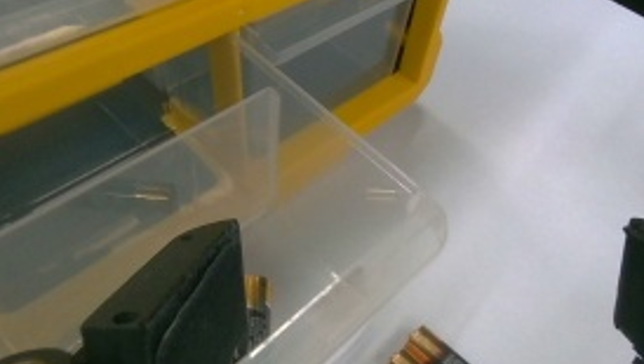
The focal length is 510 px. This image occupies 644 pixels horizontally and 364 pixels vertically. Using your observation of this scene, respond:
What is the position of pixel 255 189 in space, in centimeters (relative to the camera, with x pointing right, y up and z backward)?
(-2.7, -0.3, -21.6)

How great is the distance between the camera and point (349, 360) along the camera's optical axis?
222 millimetres

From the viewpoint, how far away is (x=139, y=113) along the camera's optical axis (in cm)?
27.9

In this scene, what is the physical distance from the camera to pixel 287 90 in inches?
7.08

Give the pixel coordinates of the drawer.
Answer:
(330,219)

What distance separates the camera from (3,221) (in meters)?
0.237

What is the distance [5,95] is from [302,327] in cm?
9.7

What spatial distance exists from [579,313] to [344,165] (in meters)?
0.159

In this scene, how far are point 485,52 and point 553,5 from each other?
0.336 feet

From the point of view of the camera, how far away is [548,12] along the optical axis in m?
0.411

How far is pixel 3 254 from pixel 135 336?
10.0 cm

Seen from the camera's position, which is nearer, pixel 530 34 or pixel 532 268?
pixel 532 268

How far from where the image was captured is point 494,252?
0.867 feet

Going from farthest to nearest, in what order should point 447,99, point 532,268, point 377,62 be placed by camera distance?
point 447,99, point 377,62, point 532,268

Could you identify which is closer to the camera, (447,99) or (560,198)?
(560,198)

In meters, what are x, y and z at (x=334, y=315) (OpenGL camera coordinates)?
(0.004, -0.035, -0.130)

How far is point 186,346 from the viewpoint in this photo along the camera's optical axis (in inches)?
2.92

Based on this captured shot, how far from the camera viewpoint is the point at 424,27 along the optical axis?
0.281m
